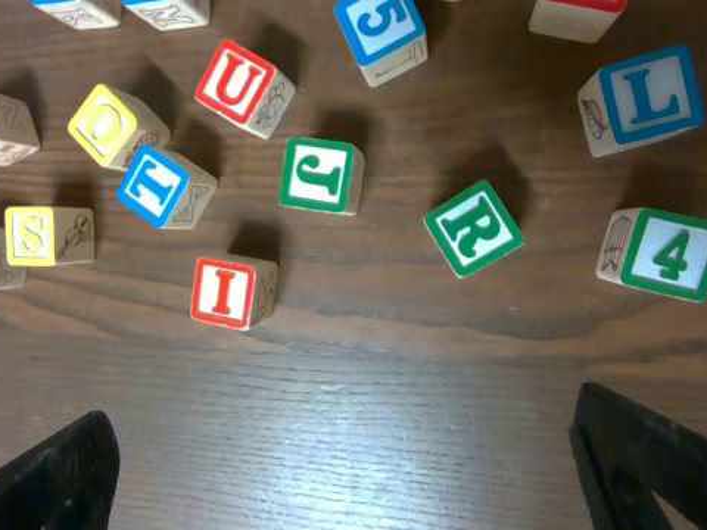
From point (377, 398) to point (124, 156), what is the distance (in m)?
0.172

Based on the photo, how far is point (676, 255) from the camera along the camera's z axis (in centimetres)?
18.1

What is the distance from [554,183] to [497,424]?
11.4 cm

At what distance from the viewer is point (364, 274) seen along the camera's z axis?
23.4cm

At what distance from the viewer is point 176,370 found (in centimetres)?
25.7

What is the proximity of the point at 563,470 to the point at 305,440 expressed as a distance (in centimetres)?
12.3

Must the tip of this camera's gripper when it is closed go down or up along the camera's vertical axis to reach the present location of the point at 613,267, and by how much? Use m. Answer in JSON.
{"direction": "up", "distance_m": 0.034}

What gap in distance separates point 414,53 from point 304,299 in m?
0.125

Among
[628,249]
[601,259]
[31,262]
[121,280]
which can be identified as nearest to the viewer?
[628,249]

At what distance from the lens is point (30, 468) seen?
0.227 feet

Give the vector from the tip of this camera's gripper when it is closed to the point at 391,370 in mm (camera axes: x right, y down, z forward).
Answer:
(23, 17, 140)

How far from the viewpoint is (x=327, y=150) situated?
0.203 meters

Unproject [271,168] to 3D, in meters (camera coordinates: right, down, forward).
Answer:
(-0.041, -0.049, 0.239)

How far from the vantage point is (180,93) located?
0.245 meters

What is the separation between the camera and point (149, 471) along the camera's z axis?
264mm

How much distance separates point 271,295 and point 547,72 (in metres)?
0.163

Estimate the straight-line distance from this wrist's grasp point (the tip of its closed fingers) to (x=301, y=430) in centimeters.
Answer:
16.1

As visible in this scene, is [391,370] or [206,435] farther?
[206,435]

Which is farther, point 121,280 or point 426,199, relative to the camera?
point 121,280

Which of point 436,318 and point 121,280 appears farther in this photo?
point 121,280

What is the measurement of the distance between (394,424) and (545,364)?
77 millimetres

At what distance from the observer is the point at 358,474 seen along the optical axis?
24.2 centimetres

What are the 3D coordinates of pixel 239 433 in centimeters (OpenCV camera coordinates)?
(-6.1, 9.0, 25.2)

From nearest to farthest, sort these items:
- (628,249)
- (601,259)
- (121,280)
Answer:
(628,249), (601,259), (121,280)

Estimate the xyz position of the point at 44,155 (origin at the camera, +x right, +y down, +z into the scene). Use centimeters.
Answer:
(-17.7, -6.3, 26.3)

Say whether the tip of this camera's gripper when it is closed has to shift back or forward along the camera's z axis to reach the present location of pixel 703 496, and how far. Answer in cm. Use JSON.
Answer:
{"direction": "back", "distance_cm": 2.9}

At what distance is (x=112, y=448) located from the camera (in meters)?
0.094
